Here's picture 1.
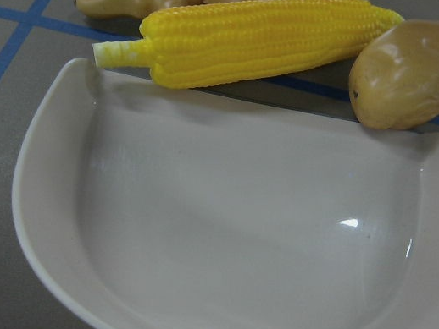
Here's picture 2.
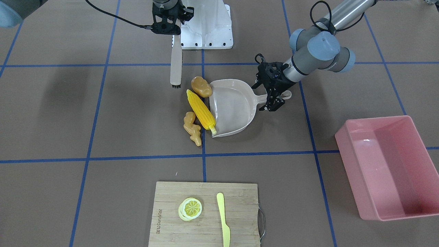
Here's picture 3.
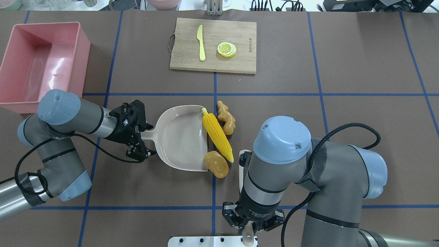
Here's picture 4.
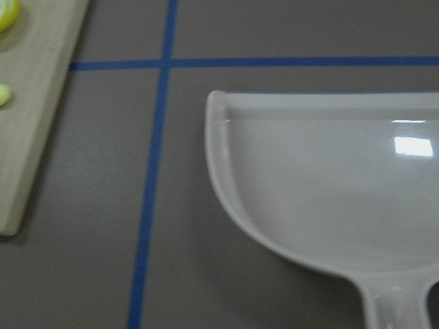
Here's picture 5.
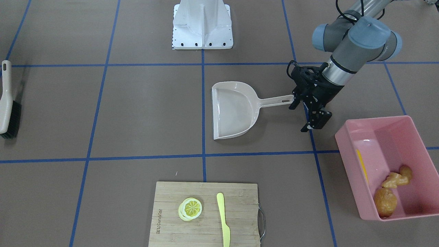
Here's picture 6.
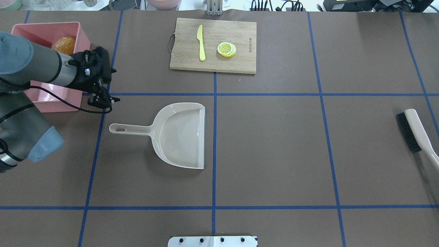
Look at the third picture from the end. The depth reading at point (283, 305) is 0.274 m.
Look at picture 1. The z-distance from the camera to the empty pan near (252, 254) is 0.213 m.
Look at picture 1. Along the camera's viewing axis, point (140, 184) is 0.228 m out.
